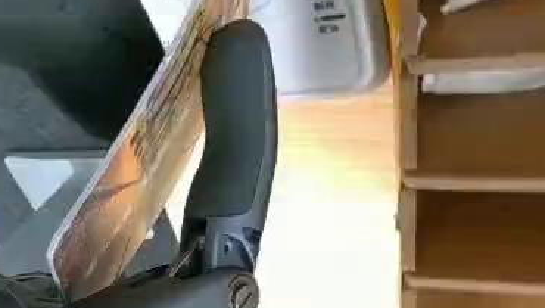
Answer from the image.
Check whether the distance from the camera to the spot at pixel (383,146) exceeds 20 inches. nope
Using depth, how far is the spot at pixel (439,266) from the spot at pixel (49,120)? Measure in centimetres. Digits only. 130.6
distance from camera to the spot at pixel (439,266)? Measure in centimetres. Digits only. 16.2
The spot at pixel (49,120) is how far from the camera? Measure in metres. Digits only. 1.351
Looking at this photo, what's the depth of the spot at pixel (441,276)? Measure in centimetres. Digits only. 15.9
